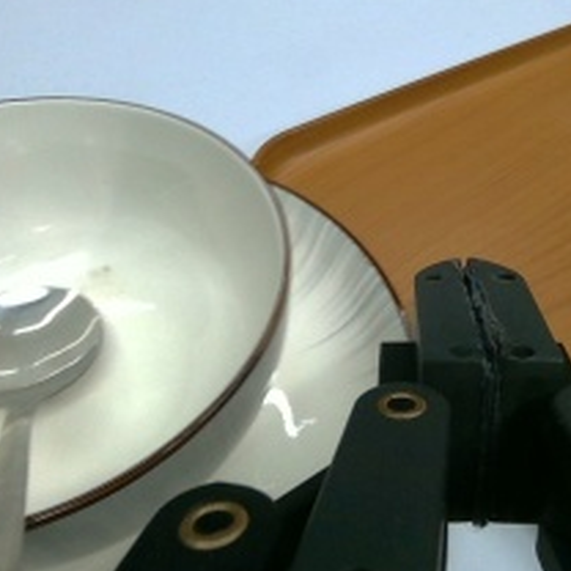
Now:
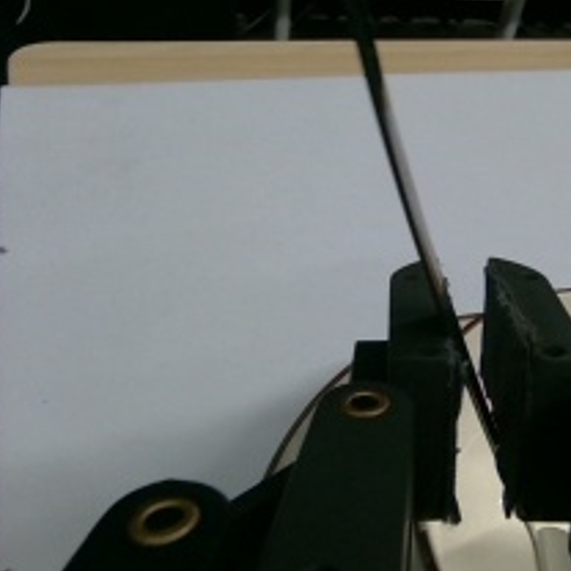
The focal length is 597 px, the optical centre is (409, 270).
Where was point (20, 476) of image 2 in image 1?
out of view
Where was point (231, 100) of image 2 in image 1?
out of view
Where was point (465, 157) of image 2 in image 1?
[87, 23]
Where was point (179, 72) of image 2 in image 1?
out of view
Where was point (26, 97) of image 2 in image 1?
out of view
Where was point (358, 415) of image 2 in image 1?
on the gripper
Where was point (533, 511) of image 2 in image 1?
on the gripper
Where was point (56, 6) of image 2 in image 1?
out of view
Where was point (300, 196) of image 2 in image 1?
out of view
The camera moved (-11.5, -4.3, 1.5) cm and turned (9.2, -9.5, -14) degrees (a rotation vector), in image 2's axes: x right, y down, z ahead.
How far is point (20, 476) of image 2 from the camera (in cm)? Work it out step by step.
Same point in image 1: out of view, so can't triangulate
Estimated depth ≈ 16.7 cm
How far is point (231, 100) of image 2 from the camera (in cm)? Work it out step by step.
Same point in image 1: out of view, so can't triangulate
Estimated depth ≈ 33.0 cm
